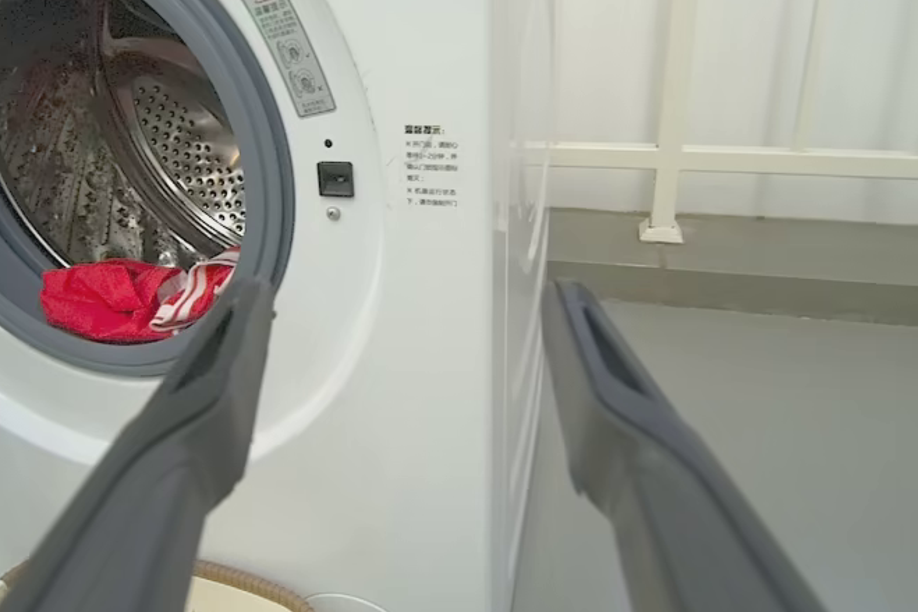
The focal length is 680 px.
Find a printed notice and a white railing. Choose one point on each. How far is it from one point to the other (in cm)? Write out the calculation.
Printed notice: pixel (432, 148), depth ≈ 37.7 cm
White railing: pixel (667, 158), depth ≈ 126.2 cm
Offset in the image plane ≈ 51.1 cm
Depth offset = 126.2 - 37.7 = 88.5 cm
Total distance = √(offset in the image plane² + depth offset²) = √(51.1² + 88.5²) = 102.2 cm
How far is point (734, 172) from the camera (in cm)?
135.4
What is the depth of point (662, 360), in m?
1.067
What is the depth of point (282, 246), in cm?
45.5
